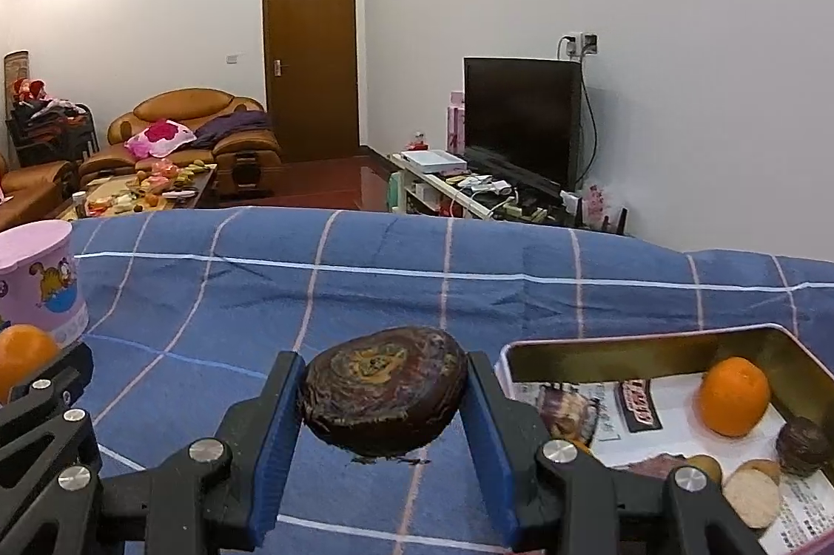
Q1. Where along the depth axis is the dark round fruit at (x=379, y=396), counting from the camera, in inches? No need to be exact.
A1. 4 inches

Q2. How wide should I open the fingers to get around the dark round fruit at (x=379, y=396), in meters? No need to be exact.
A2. 0.04 meters

